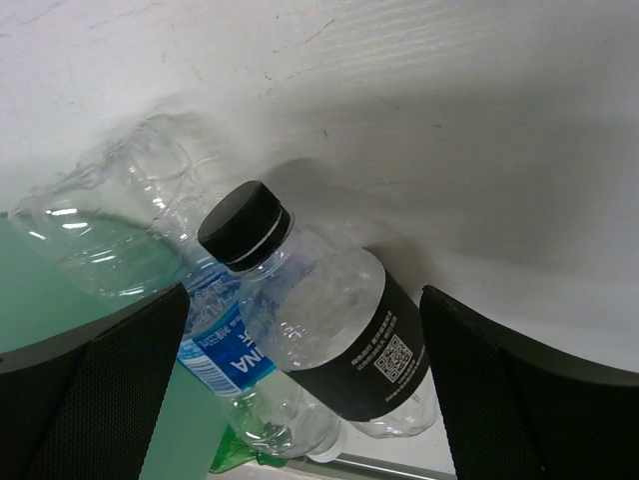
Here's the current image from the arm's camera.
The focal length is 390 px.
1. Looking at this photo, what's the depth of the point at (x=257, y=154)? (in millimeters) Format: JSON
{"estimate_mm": 161}
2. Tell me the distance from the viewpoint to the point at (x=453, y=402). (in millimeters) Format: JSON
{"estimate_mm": 112}
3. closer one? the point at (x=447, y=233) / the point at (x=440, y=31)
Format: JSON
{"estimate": "point at (x=440, y=31)"}
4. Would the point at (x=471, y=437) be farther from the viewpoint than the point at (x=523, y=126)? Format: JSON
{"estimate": false}
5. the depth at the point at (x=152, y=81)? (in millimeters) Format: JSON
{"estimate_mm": 151}
